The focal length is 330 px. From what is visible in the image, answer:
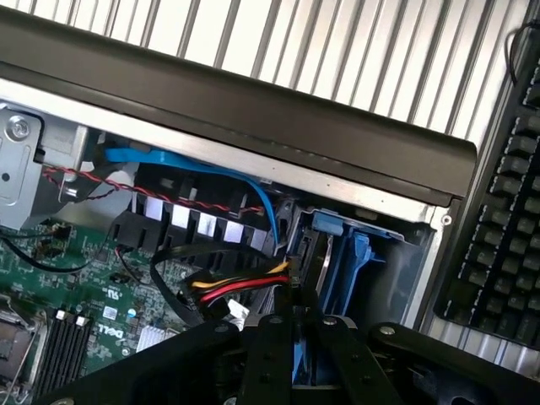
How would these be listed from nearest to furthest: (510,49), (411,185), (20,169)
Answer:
(411,185)
(20,169)
(510,49)

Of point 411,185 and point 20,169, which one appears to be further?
point 20,169

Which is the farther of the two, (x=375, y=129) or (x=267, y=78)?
(x=267, y=78)

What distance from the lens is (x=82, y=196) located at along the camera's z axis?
19.3cm

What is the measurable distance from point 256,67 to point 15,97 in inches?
8.69

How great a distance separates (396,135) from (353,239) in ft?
0.23

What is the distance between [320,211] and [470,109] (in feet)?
0.82

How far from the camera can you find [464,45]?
0.33m

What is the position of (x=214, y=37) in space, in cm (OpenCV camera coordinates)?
(-5.6, -17.3, 33.8)

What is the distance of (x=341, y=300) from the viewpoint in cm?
21.5

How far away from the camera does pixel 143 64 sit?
0.17 metres

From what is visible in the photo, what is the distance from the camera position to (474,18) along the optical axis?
327 mm

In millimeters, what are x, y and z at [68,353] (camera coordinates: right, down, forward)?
(-206, 151, 336)

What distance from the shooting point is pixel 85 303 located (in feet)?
1.10

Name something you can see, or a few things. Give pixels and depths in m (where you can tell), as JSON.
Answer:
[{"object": "blue cable", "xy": [268, 207]}, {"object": "disk", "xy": [314, 260], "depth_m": 0.188}, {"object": "computer case", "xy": [253, 110], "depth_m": 0.166}, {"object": "thin red-and-black twisted wire", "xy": [169, 198]}]

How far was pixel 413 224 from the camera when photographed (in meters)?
0.18

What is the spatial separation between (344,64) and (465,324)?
276 mm

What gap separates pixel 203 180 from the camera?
0.23 meters
